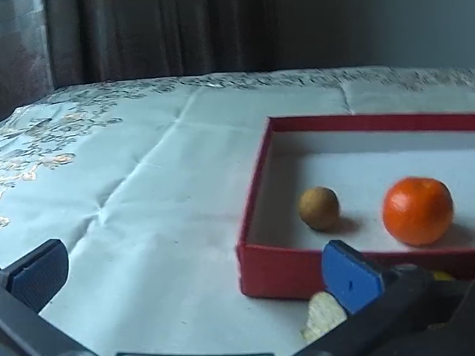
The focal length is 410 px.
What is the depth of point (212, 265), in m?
0.229
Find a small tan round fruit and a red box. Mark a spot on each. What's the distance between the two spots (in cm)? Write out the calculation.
Small tan round fruit: at (317, 206), depth ≈ 23.6 cm
Red box: at (354, 154), depth ≈ 33.2 cm
Difference in the image plane ≈ 6.9 cm
Depth difference = 33.2 - 23.6 = 9.6 cm
Straight-line distance = sqrt(difference in the image plane^2 + depth difference^2) = sqrt(6.9^2 + 9.6^2) = 11.8 cm
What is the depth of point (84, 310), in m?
0.201
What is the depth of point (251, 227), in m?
0.233
